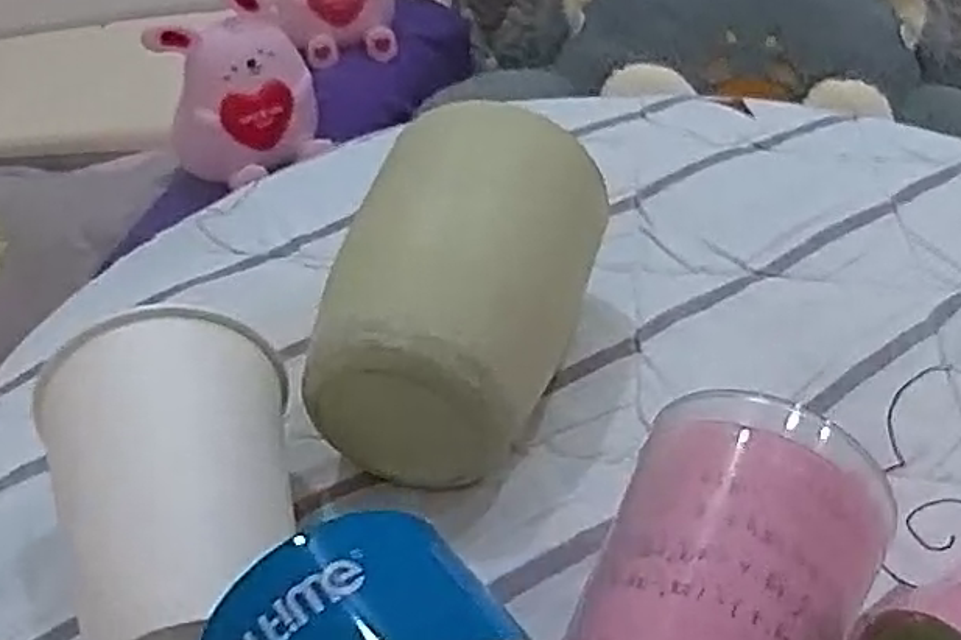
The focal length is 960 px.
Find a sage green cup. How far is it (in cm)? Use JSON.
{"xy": [458, 276], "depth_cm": 25.4}
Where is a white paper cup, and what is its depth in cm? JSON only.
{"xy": [156, 418], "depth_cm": 21.5}
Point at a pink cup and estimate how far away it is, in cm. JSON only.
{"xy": [753, 522], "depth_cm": 19.3}
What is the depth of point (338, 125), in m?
0.76
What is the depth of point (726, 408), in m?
0.21
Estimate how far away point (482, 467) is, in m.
0.27
